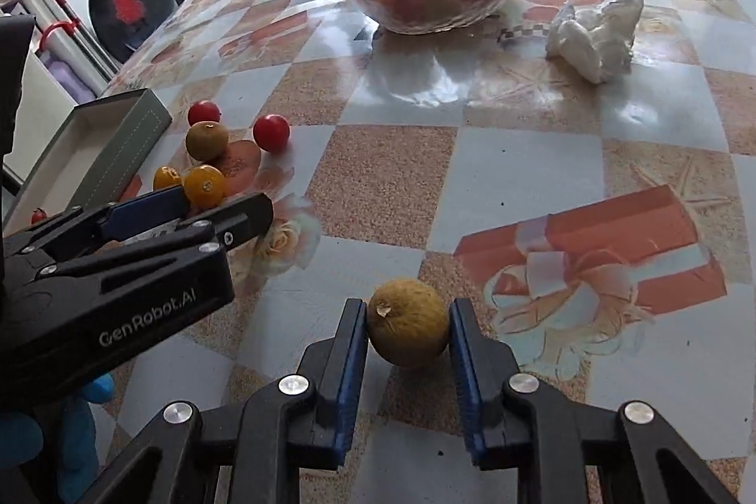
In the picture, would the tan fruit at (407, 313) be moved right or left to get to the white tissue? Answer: right
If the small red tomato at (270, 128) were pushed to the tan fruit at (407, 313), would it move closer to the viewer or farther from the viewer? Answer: closer
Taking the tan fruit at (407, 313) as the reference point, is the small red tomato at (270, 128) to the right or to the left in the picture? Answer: left
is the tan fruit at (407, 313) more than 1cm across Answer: yes
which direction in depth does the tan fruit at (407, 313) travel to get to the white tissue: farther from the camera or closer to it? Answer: farther
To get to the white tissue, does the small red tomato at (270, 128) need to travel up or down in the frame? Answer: up
